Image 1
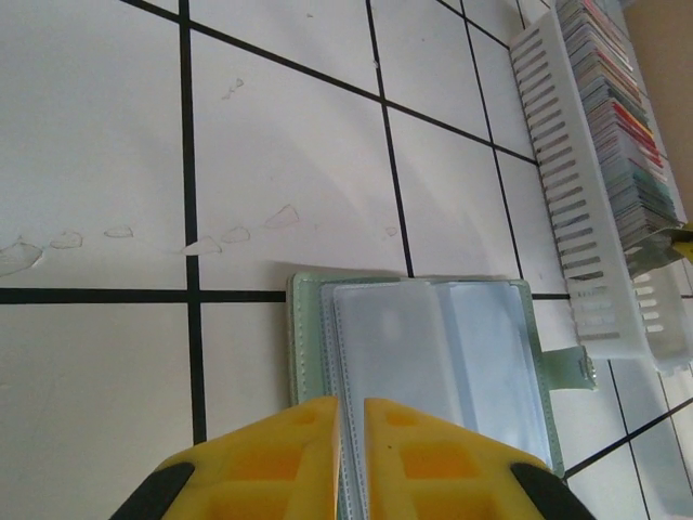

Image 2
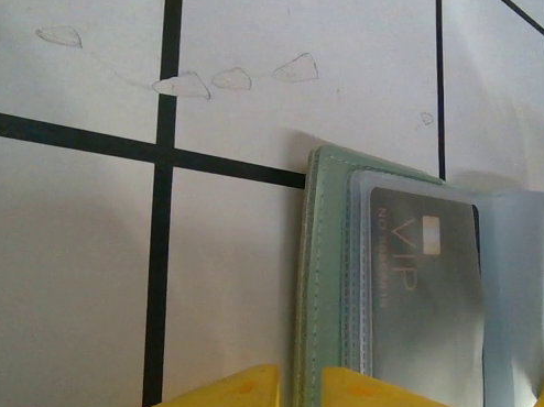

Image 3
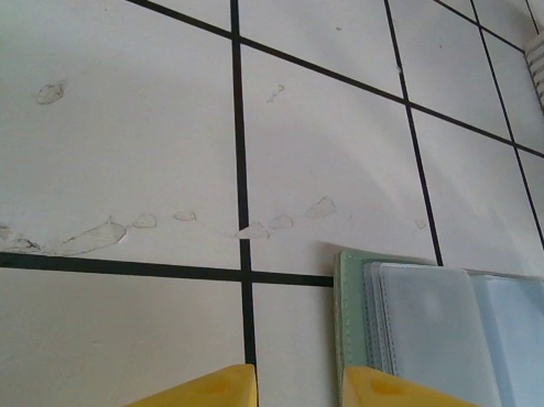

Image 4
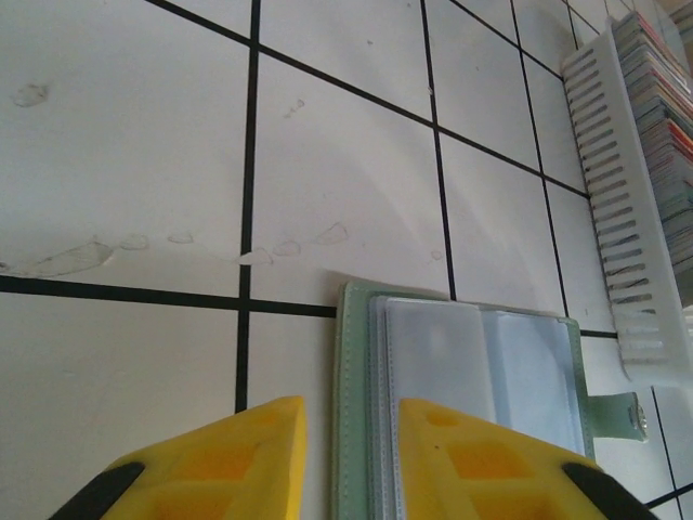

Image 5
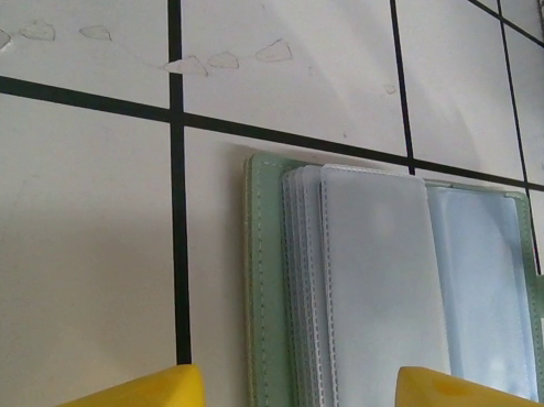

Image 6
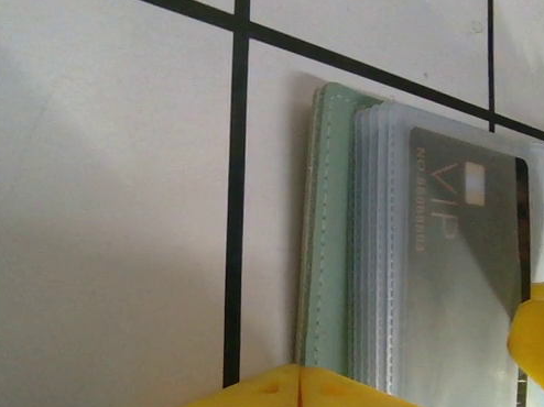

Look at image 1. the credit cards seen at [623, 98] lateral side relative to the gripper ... right
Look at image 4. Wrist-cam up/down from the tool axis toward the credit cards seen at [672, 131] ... up
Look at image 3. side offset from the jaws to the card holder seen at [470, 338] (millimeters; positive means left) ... -69
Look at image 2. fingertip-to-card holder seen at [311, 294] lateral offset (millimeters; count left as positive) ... -3
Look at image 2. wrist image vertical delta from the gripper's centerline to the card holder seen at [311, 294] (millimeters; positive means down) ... -15
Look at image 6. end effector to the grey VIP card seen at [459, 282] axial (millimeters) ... 24
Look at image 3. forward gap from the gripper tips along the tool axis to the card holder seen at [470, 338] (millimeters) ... 65
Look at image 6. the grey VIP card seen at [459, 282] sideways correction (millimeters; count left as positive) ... -41
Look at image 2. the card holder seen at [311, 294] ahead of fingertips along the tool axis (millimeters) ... 14
